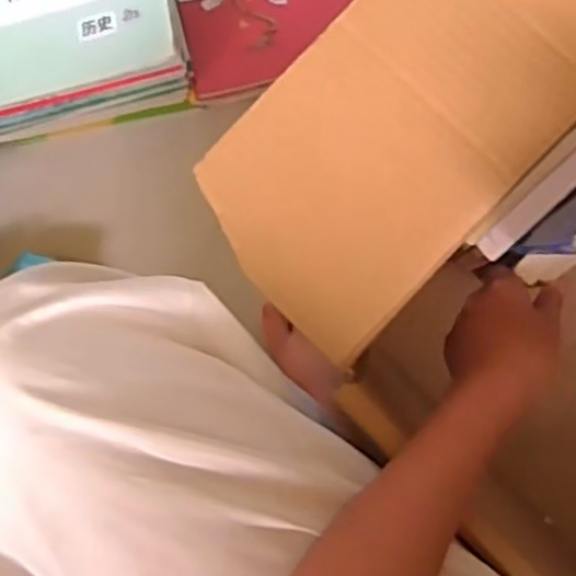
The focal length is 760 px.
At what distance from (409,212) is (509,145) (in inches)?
2.73

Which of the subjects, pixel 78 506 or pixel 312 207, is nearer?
pixel 78 506

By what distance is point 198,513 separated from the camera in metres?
0.371

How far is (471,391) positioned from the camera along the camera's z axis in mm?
420

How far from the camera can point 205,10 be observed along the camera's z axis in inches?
28.54

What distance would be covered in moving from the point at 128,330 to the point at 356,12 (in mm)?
219

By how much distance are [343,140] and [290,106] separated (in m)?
0.036

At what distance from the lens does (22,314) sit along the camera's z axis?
0.374 metres

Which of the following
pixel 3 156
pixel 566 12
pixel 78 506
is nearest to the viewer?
pixel 78 506

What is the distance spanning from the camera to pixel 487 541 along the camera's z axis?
0.436 m

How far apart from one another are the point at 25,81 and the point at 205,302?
351 millimetres

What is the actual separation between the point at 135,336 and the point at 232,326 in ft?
0.204

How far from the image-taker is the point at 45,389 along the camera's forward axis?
36.1 centimetres

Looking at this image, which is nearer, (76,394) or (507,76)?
(76,394)

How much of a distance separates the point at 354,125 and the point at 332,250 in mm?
73

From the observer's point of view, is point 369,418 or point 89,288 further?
point 369,418

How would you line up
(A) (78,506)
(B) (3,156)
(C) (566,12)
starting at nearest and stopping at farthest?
(A) (78,506)
(C) (566,12)
(B) (3,156)

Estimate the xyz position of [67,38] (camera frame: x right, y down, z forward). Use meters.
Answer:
(-0.193, -0.218, 0.642)

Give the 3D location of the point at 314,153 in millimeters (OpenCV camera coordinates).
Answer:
(16, -78, 430)

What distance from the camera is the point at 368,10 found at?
423mm

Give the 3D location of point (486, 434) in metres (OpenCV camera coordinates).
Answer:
(0.105, 0.076, 0.413)

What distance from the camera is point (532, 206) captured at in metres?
0.497

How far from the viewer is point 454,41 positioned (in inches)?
16.52
